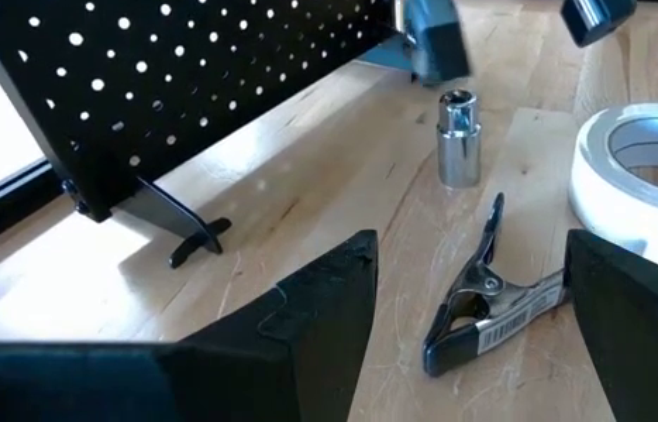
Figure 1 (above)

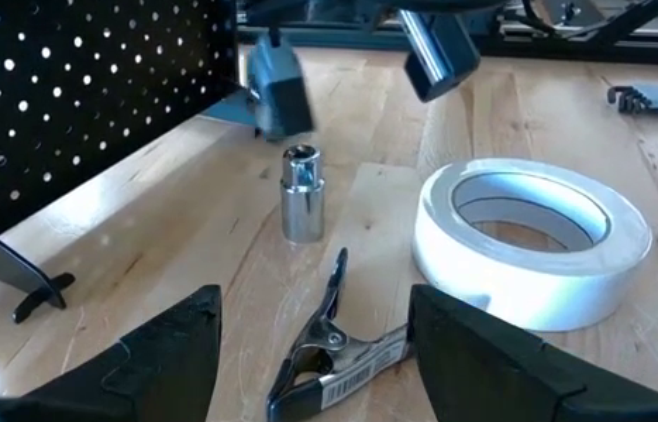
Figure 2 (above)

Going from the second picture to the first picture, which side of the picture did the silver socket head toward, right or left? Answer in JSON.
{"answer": "right"}
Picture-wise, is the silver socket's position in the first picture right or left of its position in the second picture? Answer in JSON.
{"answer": "right"}
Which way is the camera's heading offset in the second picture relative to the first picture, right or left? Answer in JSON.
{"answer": "right"}
